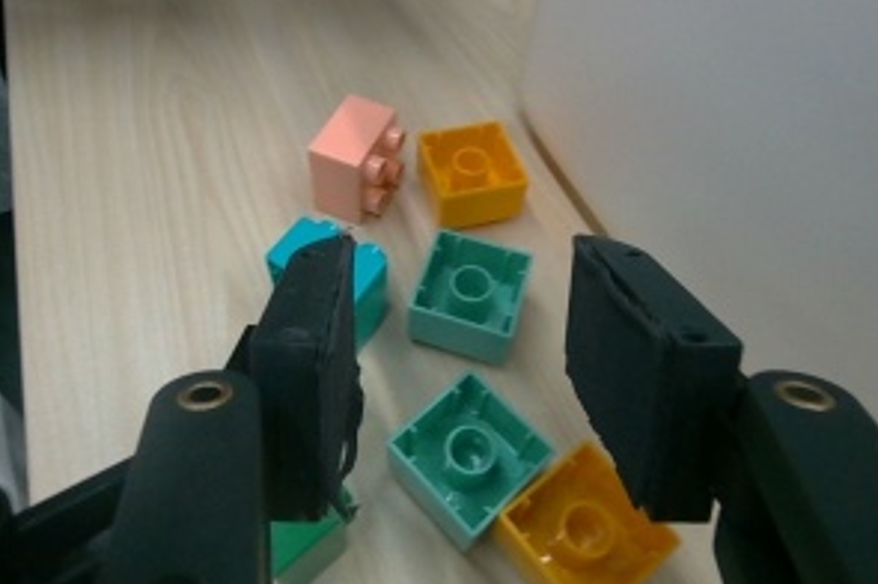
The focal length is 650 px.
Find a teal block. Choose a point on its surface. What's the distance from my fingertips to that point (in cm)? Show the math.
Where the fingertips would meet: pixel (457, 281), depth ≈ 11.2 cm
Teal block: pixel (471, 451), depth ≈ 17.4 cm
Forward = object depth - fingertip depth = 17.4 - 11.2 = 6.2 cm
Right of the fingertips ≈ 0.9 cm
Down from the fingertips ≈ 4.9 cm
Distance = √(forward² + right² + down²) = √(6.2² + 0.9² + 4.9²) = 8.0 cm
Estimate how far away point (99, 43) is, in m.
0.30
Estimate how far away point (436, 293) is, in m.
0.21
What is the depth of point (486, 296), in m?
0.20
